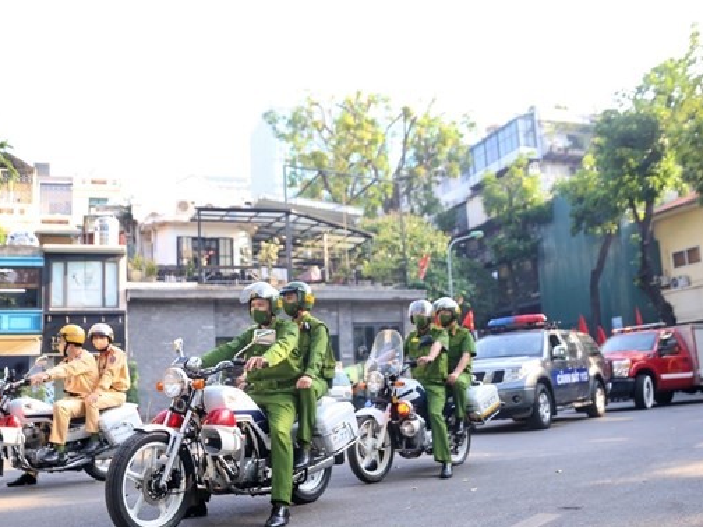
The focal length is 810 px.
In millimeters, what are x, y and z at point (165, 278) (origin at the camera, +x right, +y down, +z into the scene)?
(-6687, 526, 28969)

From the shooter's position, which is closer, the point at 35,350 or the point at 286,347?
the point at 286,347

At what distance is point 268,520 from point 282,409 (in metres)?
0.82

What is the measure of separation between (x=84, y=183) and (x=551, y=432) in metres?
40.4

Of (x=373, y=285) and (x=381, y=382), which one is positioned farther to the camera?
(x=373, y=285)

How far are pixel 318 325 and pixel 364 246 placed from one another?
95.6ft

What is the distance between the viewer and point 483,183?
4434 cm

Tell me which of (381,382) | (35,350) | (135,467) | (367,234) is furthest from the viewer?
(367,234)

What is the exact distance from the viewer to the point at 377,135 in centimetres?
4297

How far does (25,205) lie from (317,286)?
18.3 m

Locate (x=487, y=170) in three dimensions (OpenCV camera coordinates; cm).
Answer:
(828, -565, 4909)

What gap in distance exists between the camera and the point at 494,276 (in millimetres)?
45406

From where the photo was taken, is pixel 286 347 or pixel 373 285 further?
pixel 373 285

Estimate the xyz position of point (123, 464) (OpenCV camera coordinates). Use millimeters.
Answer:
(-1457, 1287, 5152)

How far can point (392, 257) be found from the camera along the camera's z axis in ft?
116

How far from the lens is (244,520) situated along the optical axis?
6074 millimetres

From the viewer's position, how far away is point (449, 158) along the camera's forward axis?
44812mm

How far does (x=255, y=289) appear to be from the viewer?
20.9 feet

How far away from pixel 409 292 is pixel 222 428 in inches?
1000

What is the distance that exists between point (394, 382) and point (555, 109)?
151ft

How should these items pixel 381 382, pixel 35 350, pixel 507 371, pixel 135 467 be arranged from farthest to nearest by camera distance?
pixel 35 350, pixel 507 371, pixel 381 382, pixel 135 467

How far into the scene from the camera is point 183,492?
5551mm

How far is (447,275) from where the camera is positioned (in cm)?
3966
